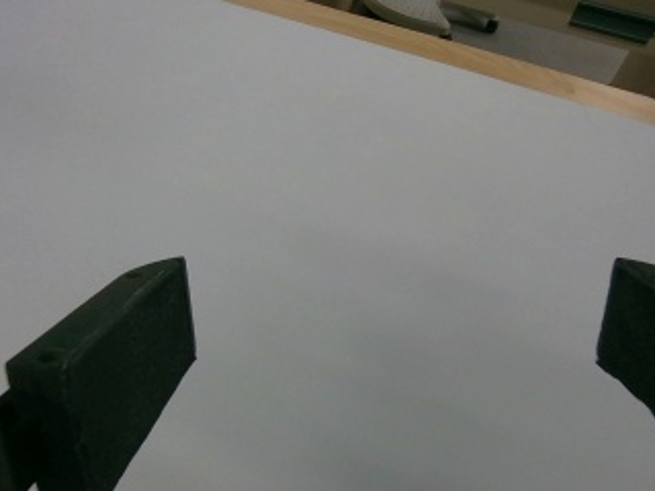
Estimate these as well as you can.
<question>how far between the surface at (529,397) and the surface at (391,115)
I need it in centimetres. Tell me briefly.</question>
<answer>About 19.1 centimetres apart.</answer>
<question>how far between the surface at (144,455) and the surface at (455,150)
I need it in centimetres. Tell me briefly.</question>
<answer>About 22.2 centimetres apart.</answer>
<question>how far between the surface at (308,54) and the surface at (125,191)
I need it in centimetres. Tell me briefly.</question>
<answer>About 18.0 centimetres apart.</answer>
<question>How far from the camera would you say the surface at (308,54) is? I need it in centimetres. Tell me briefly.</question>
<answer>Roughly 33.1 centimetres from the viewpoint.</answer>
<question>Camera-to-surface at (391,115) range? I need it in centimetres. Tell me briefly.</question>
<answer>28.7 centimetres from the camera.</answer>
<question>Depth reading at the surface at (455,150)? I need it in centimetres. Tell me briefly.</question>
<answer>Maybe 26.7 centimetres.</answer>
